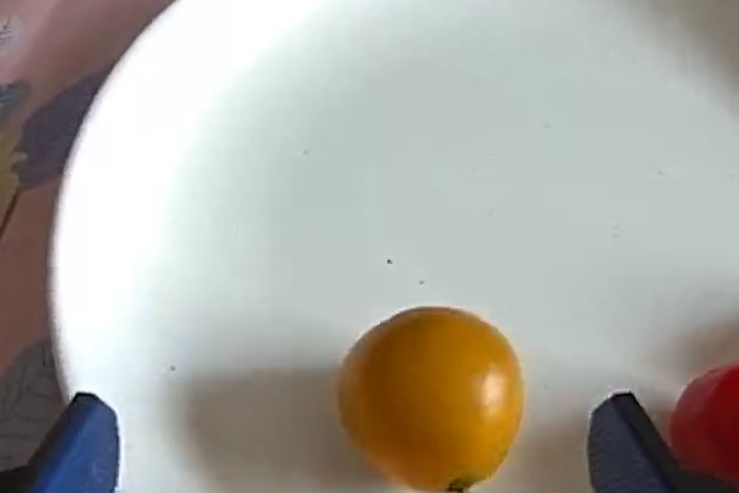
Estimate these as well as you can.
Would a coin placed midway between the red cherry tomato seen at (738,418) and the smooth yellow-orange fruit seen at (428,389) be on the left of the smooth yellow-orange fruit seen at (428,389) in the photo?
No.
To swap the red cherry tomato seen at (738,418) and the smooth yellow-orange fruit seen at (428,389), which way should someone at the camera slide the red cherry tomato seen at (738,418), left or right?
Left.
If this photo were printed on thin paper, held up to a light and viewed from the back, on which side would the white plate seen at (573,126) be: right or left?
Left.
